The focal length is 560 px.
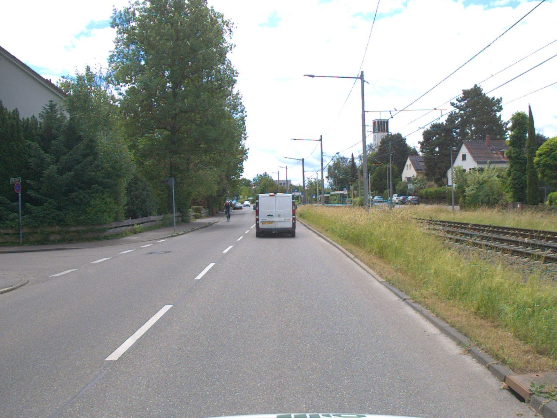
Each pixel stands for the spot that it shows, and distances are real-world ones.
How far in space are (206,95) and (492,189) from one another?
3053cm

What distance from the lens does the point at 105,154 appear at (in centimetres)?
2770

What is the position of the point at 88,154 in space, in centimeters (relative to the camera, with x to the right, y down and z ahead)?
(-929, -254, 2778)

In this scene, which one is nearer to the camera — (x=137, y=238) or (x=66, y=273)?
(x=66, y=273)

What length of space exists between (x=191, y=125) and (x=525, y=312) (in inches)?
1399

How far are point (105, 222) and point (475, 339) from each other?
2350 cm

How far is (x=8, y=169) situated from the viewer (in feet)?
83.0

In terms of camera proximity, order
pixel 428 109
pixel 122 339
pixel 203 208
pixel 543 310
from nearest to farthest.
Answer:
pixel 543 310 → pixel 122 339 → pixel 428 109 → pixel 203 208

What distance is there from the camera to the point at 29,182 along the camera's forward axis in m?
25.8

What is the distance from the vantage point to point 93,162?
27.5 meters

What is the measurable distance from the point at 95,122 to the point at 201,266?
1902 centimetres

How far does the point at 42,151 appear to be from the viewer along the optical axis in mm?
25637

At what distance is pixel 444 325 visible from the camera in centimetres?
708

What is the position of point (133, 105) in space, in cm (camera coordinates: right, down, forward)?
(-1023, -697, 3980)

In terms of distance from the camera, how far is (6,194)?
25.8 meters

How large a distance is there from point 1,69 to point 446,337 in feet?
111

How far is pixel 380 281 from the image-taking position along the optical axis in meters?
10.8

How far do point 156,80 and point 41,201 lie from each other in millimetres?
14311

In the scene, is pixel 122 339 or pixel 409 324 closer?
pixel 122 339

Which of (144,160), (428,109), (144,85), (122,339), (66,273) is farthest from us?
(144,160)

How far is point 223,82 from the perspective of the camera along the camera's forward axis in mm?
42224

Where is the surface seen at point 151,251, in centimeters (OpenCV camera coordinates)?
(-438, 140, 1957)

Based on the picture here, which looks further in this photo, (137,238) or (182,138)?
(182,138)
